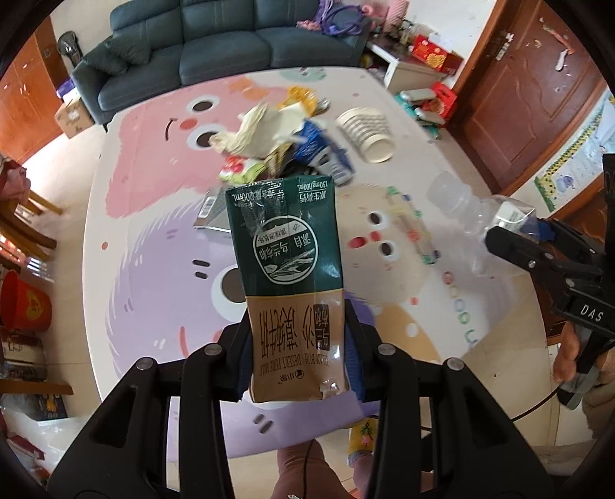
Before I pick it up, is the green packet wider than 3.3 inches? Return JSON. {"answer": false}
